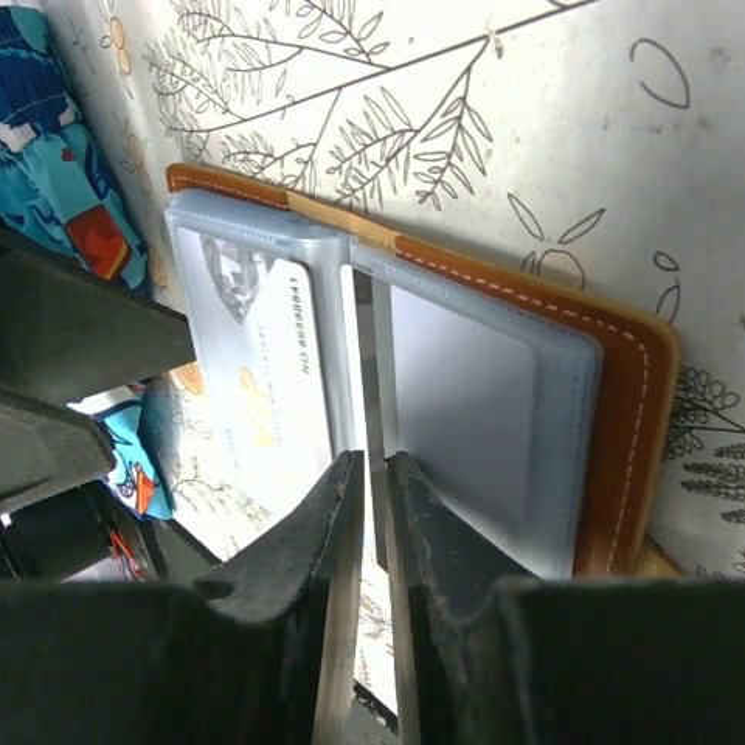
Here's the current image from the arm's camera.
- Where, right or left, would the wallet at pixel [528, 373] be in a left-right mirrored copy of the picture?
- left
- Is more or less of the wallet at pixel [528, 373] found on the photo's right half than on its left half?
- more
- Taking x to grow rightward, would the offset dx = x_object - x_centre for the blue cloth at pixel [20, 151] be negative or positive?
- negative
